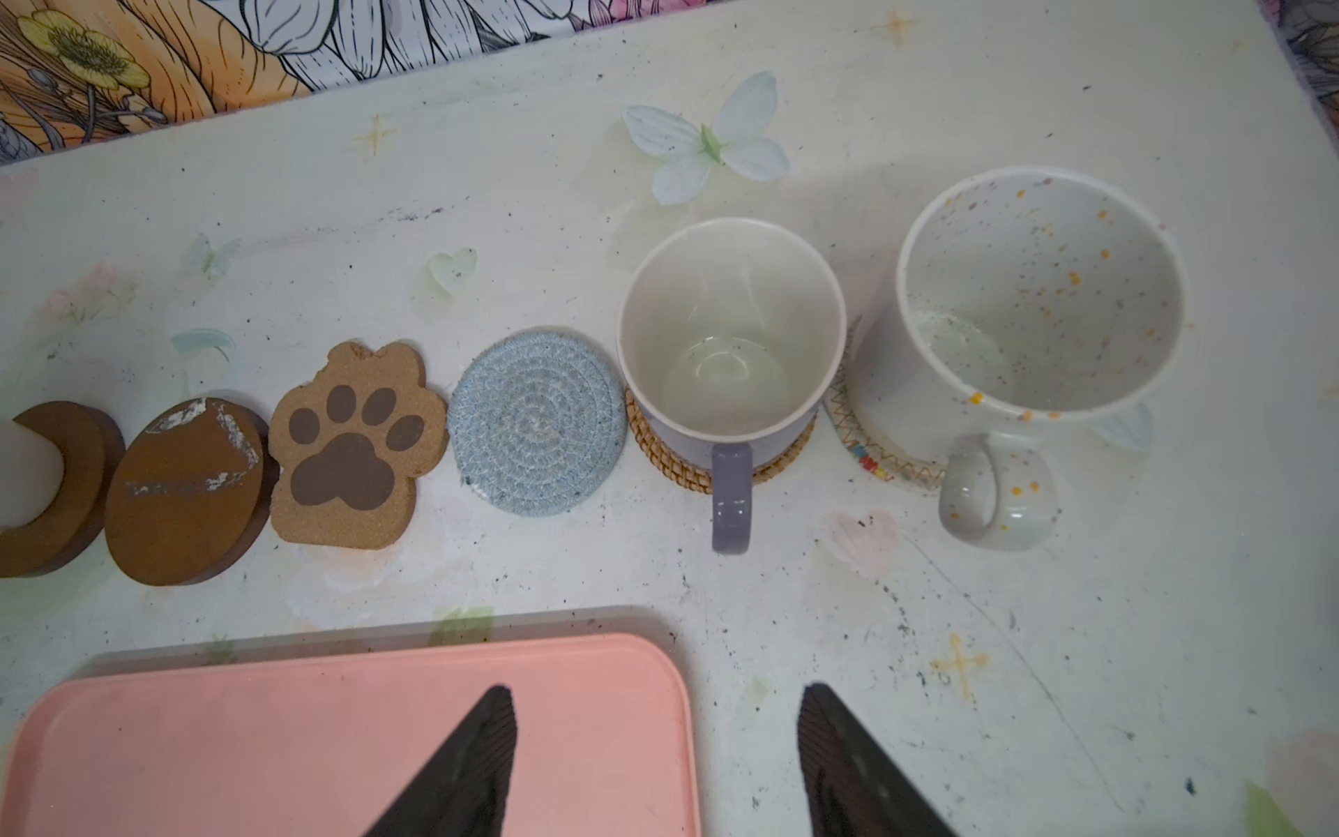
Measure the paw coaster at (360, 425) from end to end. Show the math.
True size ≈ 12.0 cm
Edge pixels: (357, 547), (360, 344)
Apparent size = sqrt((360 - 357)^2 + (547 - 344)^2) = 203 px
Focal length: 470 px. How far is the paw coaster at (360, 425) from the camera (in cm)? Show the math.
Depth = focal length * true size / apparent size = 470 * 12.0 / 203 = 27.8 cm
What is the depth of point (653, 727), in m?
0.229
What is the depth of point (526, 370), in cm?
28.1
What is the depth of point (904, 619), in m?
0.229
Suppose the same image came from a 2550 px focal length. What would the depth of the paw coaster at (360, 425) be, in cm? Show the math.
Depth = focal length * true size / apparent size = 2550 * 12.0 / 203 = 150.7 cm
